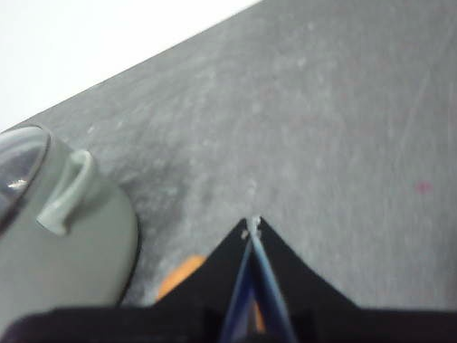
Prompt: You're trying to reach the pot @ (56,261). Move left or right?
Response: Left

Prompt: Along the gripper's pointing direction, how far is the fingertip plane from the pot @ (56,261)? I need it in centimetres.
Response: 14.7 cm

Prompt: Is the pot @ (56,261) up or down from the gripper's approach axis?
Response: Down

